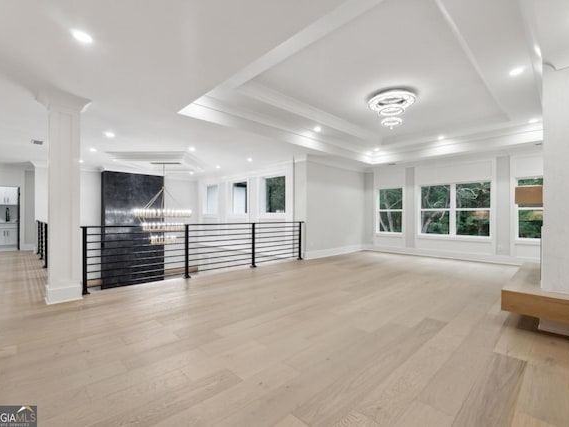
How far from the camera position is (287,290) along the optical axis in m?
3.79

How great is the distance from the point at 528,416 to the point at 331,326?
145cm

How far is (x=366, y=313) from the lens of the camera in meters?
2.89

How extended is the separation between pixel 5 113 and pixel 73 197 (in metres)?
1.94

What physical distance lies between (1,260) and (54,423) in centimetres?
685

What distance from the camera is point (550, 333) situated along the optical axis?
92.6 inches

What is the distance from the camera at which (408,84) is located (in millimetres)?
3708

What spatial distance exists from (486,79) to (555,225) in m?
2.01

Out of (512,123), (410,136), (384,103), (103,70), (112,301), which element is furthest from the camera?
(410,136)

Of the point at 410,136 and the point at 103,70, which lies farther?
the point at 410,136

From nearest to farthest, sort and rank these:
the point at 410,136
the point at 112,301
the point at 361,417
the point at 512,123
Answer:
1. the point at 361,417
2. the point at 112,301
3. the point at 512,123
4. the point at 410,136

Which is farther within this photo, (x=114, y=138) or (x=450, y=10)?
(x=114, y=138)

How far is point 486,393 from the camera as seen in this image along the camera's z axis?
5.15ft

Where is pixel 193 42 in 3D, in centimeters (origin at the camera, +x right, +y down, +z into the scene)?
(-76, -144, 230)

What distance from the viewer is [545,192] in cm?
242

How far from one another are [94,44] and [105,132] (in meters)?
3.01

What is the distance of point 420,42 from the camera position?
2.81 meters

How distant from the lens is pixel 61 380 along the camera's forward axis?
1.77 meters

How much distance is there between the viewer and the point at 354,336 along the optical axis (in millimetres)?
2350

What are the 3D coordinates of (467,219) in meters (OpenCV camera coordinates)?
(4.52, 0.15, 6.49)

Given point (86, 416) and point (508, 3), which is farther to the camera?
point (508, 3)

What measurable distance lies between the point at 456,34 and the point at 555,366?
115 inches

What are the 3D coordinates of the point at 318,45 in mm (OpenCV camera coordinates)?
(368, -1790, 2864)
